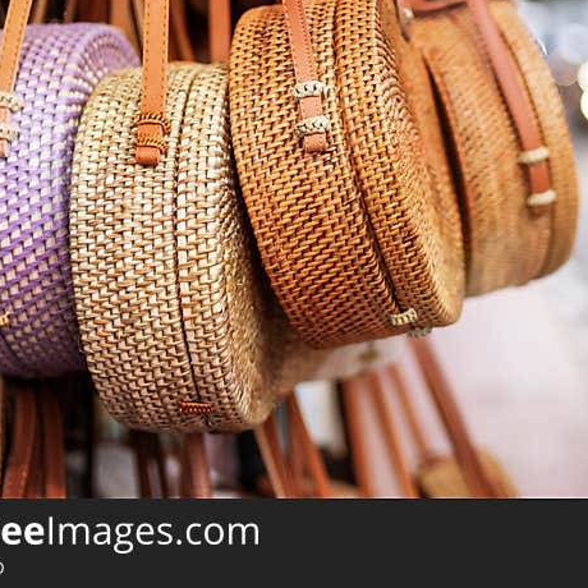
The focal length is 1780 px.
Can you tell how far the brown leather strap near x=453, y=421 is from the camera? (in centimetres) About 128.2 cm.
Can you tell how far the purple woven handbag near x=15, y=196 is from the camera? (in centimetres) About 96.8 cm.
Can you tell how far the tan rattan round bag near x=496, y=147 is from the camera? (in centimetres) About 106.4 cm.
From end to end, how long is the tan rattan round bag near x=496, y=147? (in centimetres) About 17.4 cm.
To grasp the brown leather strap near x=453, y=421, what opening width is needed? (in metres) About 0.014 m.
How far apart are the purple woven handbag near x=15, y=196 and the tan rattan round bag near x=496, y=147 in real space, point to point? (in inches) About 11.2 in.
